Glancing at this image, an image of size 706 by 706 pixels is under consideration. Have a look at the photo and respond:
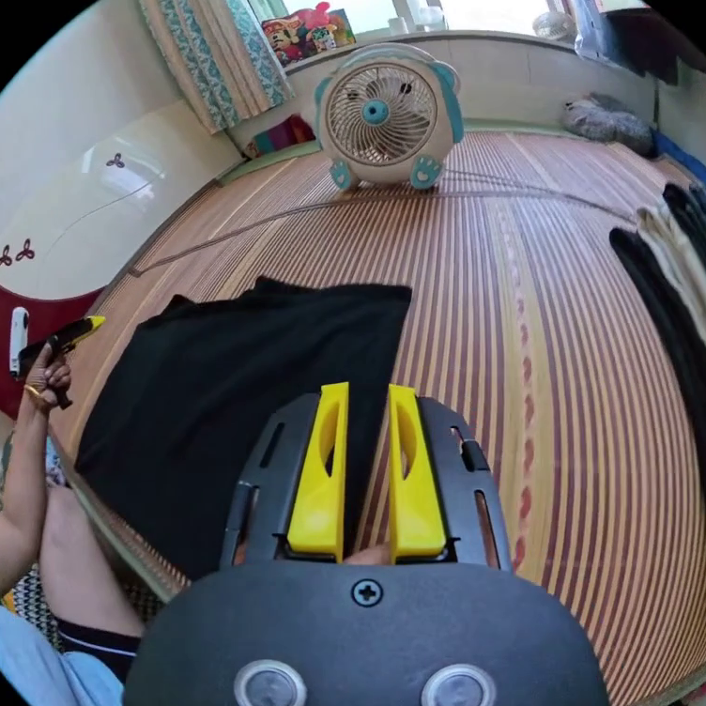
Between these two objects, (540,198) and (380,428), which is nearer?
(380,428)

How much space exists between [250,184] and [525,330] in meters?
1.91

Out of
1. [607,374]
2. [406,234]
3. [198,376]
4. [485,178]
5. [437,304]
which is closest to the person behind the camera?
[607,374]

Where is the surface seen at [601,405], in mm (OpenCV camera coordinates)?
(327, 57, 247)

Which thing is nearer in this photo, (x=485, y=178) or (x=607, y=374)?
(x=607, y=374)

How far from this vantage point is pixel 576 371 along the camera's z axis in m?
0.29

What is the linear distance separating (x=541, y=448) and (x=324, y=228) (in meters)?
0.73

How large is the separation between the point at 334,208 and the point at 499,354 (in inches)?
27.31

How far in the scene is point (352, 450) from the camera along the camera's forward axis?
1.052ft

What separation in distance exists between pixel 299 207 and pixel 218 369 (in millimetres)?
681

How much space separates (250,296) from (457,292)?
1.469 ft

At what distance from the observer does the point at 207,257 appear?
0.95 m

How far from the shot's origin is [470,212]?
22.98 inches

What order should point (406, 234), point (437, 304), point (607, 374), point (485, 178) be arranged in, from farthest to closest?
point (485, 178) > point (406, 234) > point (437, 304) > point (607, 374)

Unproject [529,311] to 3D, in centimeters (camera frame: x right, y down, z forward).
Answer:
(28.2, -7.5, 36.7)

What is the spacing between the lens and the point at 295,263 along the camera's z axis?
0.65 m

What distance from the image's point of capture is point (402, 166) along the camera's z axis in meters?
0.71

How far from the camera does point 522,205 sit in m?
0.55

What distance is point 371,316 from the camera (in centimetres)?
43.8

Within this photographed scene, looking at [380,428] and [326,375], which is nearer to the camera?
[380,428]

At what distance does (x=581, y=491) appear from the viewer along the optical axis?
0.20 m

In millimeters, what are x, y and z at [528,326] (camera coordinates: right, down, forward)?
(268, -49, 353)

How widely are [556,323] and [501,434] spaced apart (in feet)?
0.68
